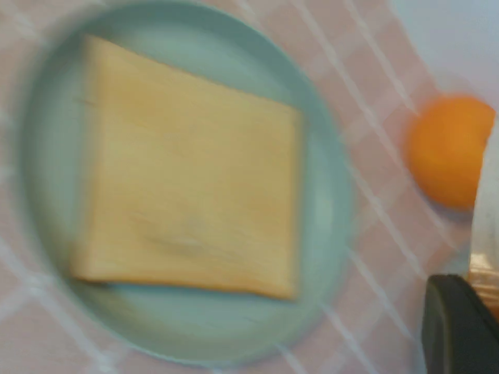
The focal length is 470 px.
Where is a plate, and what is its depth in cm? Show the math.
Position in the image: (193, 326)
Edge pixels: (29, 231), (338, 137)
Apparent size = sqrt((338 - 29)^2 + (231 - 137)^2) = 323 px
Real size ≈ 18.1 cm
Depth = focal length * real size / apparent size = 470 * 18.1 / 323 = 26.3 cm
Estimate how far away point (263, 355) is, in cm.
27.9
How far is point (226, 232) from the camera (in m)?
0.255
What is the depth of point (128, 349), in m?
0.242
